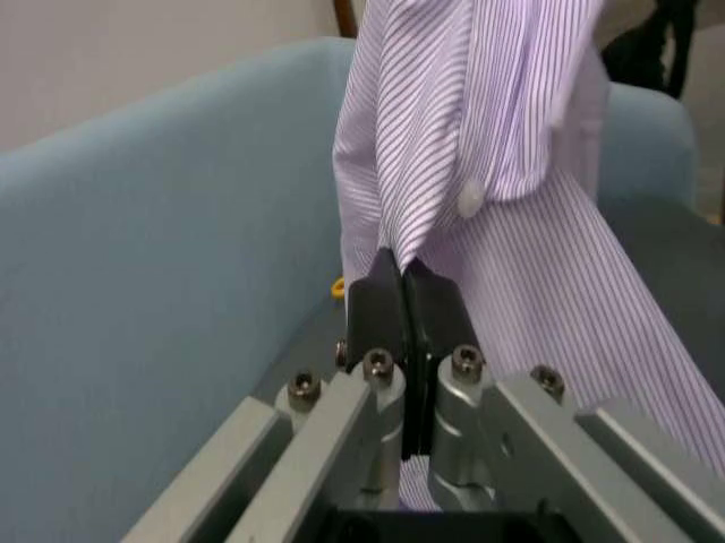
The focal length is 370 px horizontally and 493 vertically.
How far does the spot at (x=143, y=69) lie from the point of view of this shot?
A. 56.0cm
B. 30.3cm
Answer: A. 56.0cm
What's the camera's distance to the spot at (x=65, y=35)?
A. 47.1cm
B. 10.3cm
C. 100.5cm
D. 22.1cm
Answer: A. 47.1cm
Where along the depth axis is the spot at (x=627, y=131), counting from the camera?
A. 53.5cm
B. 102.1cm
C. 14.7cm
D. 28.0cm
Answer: A. 53.5cm
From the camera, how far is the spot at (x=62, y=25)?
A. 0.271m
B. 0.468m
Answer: B. 0.468m
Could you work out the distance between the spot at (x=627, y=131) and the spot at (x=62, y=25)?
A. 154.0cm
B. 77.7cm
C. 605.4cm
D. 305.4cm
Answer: B. 77.7cm
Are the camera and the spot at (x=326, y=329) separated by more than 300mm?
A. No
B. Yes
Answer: B. Yes
